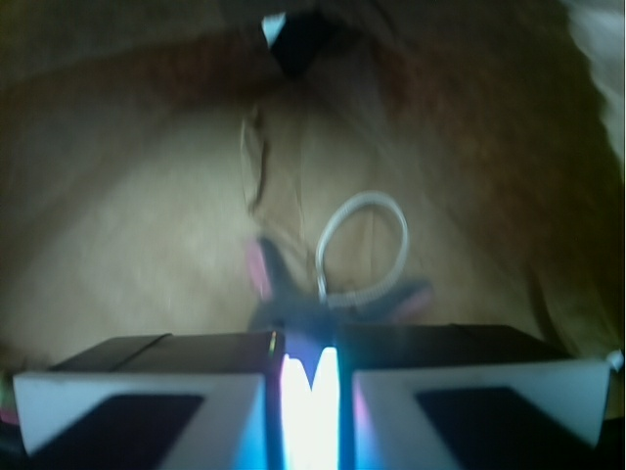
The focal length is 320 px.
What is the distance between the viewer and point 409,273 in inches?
4.66

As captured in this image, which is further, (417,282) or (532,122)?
(417,282)

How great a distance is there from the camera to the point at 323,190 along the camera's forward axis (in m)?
0.12

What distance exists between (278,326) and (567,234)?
100 millimetres

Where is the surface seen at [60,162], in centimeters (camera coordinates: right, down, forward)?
(-8.0, -2.6, 10.4)

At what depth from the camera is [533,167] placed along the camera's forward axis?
10.0 centimetres

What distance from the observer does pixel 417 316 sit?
0.12m

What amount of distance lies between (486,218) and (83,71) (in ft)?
0.47

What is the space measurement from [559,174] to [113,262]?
0.496 ft

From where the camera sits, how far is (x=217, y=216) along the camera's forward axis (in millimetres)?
117

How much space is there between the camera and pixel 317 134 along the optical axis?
11.8 cm

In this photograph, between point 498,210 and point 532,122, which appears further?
point 498,210

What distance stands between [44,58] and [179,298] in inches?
3.14

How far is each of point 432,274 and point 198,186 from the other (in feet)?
0.30

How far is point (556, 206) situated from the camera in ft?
0.32

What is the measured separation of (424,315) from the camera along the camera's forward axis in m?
0.12

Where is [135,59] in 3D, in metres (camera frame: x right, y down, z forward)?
(-0.052, -0.058, 0.099)

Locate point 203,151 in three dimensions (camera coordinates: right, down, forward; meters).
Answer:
(-0.035, -0.033, 0.118)

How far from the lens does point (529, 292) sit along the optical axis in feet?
0.38

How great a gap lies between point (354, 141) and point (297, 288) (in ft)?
0.19
